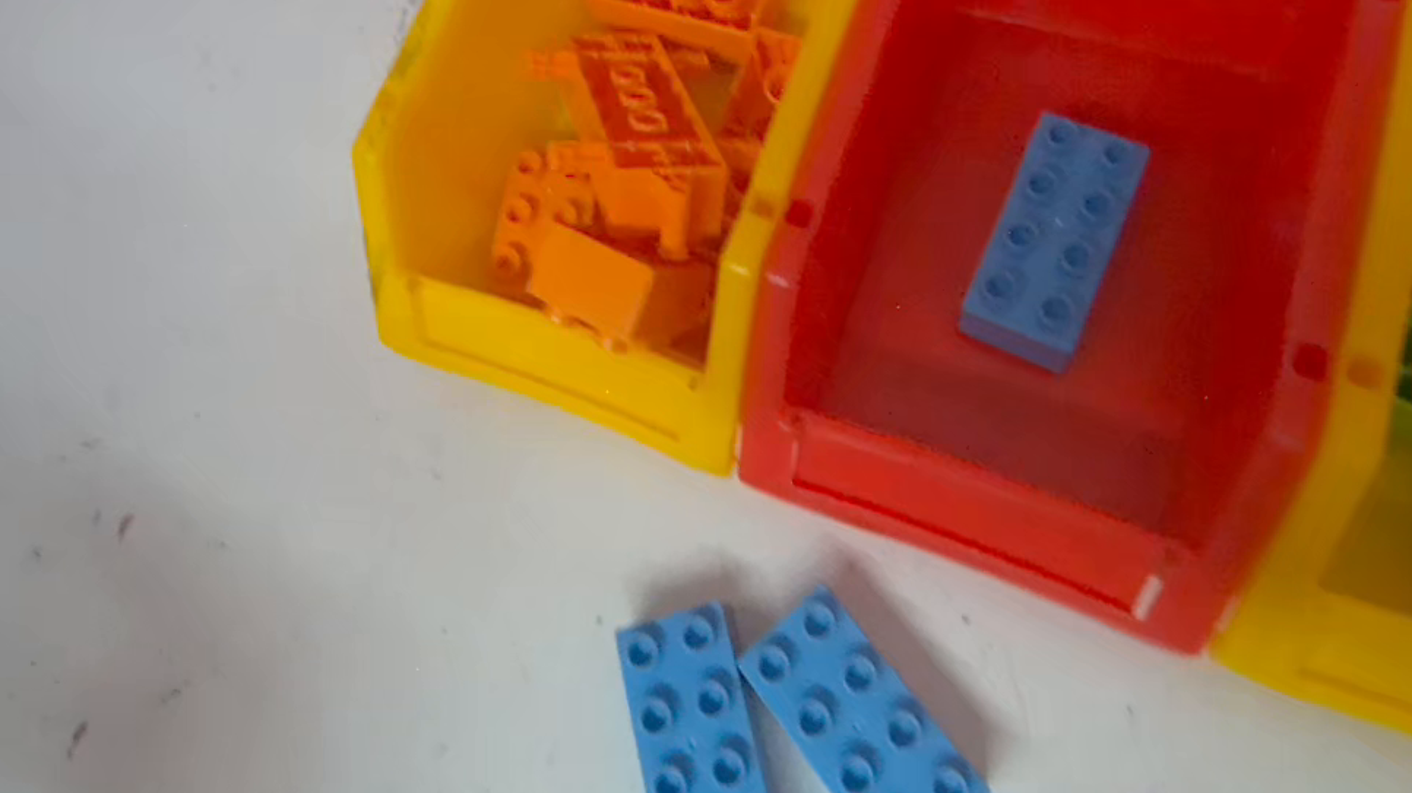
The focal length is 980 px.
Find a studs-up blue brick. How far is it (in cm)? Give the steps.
Pixel: (1080, 173)
Edges: (1009, 352), (1096, 128)
Apparent span = sqrt((1096 - 1009)^2 + (352 - 128)^2) = 240 px
True span: about 7.1 cm
Distance = focal length * true span / apparent span = 980 * 7.1 / 240 = 29.0 cm
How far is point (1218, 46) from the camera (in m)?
0.30
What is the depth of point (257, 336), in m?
0.36
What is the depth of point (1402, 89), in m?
0.23
